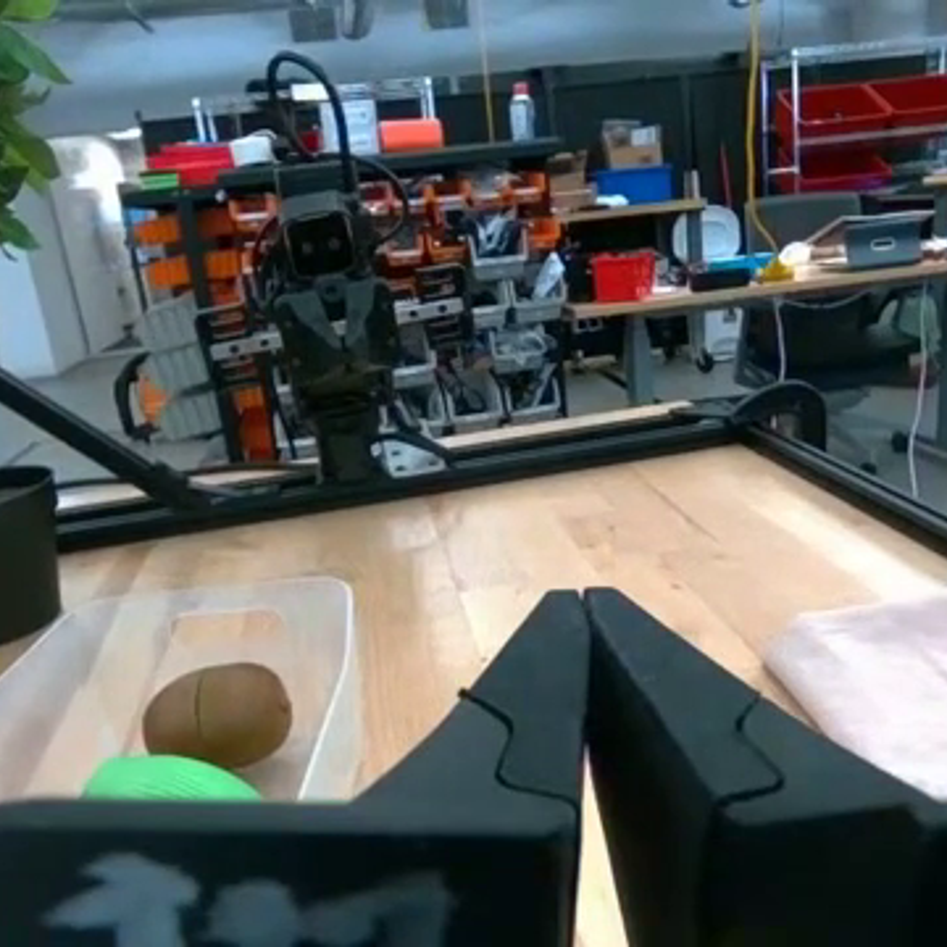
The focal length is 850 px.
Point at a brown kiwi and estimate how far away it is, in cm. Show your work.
Location: (219, 714)
Edges: (145, 715), (290, 715)
Size in the image = 290 − 145 = 145 px
Physical size ≈ 6.2 cm
Distance from the camera = focal length × physical size / size in the image = 850 × 6.2 / 145 = 36.3 cm
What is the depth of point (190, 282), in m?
2.437
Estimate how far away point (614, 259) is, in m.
2.302
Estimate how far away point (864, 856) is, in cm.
3.8
